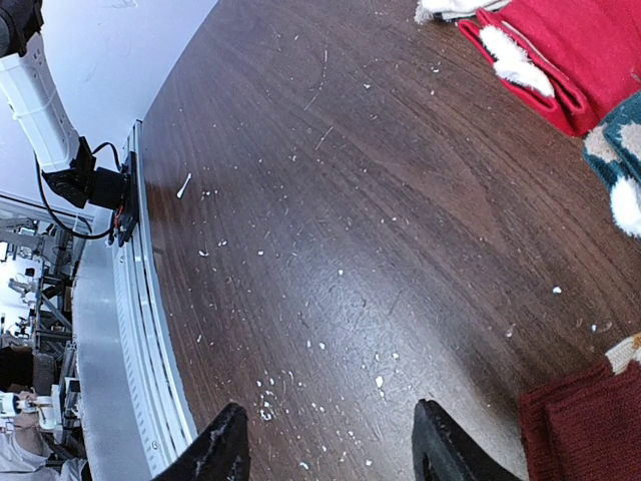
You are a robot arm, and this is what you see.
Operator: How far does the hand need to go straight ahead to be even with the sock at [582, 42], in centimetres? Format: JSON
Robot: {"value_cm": 6.8}
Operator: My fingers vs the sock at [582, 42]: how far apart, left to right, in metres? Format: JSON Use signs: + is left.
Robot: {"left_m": -0.114}
